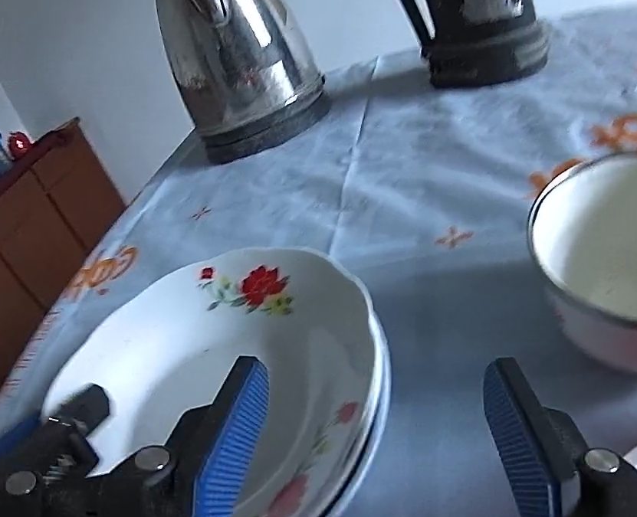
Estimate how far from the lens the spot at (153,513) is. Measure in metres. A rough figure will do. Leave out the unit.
0.07
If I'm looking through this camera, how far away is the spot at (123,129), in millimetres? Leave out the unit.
2119
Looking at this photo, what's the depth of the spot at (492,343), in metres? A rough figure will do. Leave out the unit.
0.20
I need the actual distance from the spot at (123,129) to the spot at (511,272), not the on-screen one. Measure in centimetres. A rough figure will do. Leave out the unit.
226
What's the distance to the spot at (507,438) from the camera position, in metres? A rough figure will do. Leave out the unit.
0.09
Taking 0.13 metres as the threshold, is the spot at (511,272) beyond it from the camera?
Yes.
